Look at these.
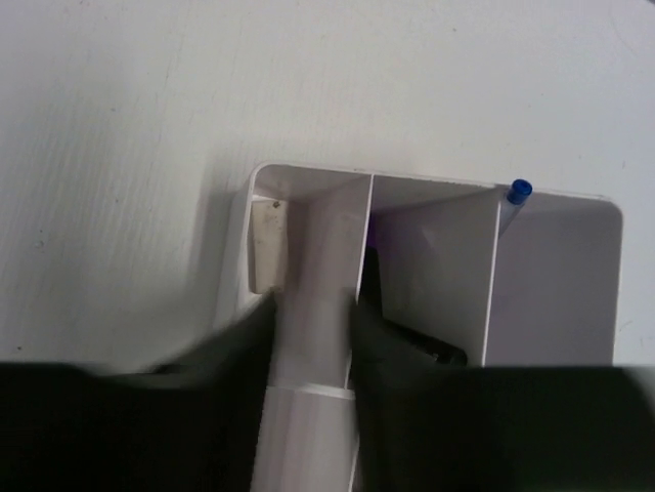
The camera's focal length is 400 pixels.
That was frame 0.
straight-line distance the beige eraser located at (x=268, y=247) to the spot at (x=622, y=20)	40.0 cm
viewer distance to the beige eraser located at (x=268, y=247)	23.7 cm
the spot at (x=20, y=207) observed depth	20.2 cm
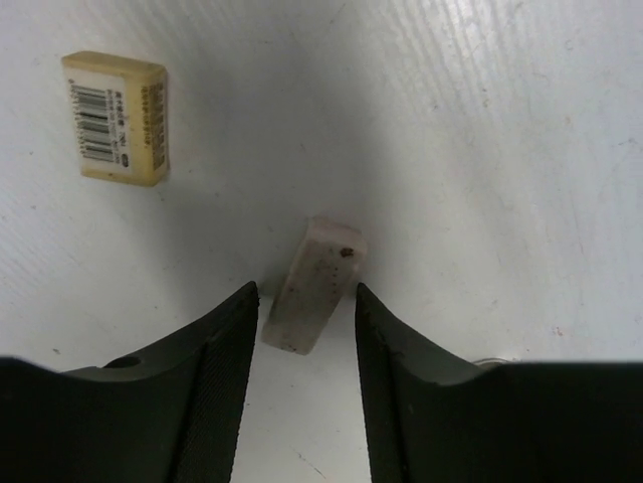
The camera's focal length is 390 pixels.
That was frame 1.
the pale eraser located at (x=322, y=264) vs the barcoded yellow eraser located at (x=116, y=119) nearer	the barcoded yellow eraser
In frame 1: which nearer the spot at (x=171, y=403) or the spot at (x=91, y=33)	the spot at (x=171, y=403)
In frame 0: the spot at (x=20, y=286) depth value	20.2 cm
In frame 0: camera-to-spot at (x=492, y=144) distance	31.2 cm
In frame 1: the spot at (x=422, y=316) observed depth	15.6 cm
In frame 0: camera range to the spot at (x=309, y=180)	19.3 cm
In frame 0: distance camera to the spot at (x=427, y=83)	29.2 cm
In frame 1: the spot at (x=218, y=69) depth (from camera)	10.8 cm
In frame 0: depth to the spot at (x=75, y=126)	21.2 cm
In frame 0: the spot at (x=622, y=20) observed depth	37.1 cm
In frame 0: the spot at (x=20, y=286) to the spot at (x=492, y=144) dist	32.2 cm
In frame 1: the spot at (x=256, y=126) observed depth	11.6 cm
